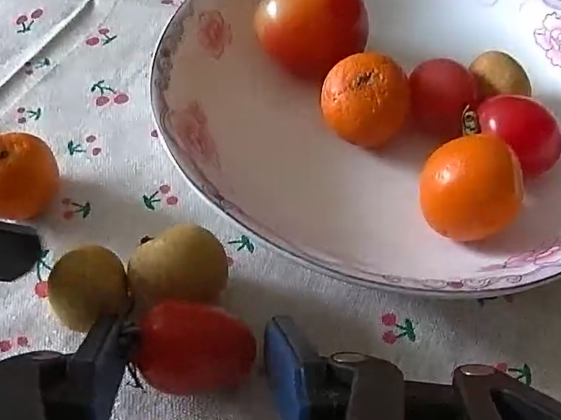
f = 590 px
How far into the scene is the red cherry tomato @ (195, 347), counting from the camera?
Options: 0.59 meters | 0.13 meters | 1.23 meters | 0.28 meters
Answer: 0.13 meters
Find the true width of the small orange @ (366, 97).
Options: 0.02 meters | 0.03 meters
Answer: 0.03 meters
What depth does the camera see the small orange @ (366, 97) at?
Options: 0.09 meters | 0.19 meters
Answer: 0.19 meters
